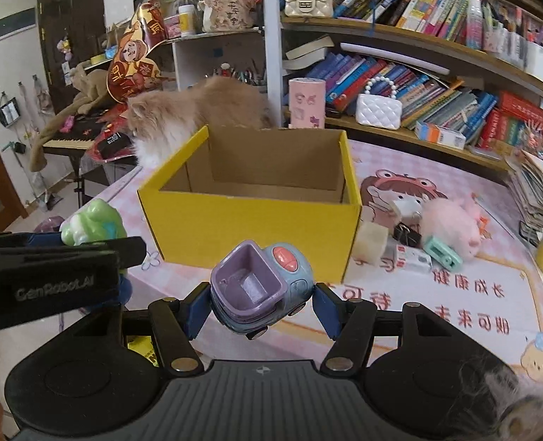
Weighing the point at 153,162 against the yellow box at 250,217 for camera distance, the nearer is the yellow box at 250,217.
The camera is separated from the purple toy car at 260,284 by 13 cm.
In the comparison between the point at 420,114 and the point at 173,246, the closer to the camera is the point at 173,246.
